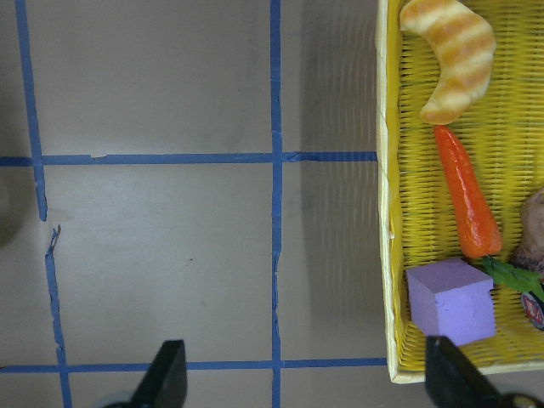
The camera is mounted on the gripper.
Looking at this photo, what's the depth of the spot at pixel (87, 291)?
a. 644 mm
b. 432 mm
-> b
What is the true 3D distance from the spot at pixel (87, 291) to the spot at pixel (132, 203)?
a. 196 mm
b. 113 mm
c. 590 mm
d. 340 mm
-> b
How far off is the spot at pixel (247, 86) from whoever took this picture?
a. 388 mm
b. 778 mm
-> a
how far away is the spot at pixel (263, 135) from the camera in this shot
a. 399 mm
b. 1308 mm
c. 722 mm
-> a
